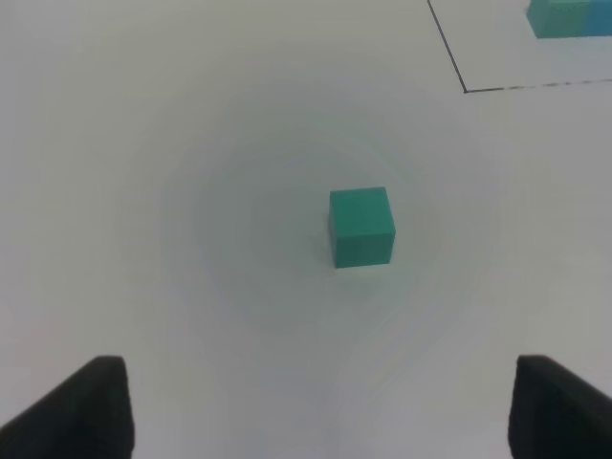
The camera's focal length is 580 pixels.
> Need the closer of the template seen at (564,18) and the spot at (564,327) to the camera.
The spot at (564,327)
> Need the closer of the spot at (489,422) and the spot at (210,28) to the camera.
The spot at (489,422)
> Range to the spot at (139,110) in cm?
About 52.0 centimeters
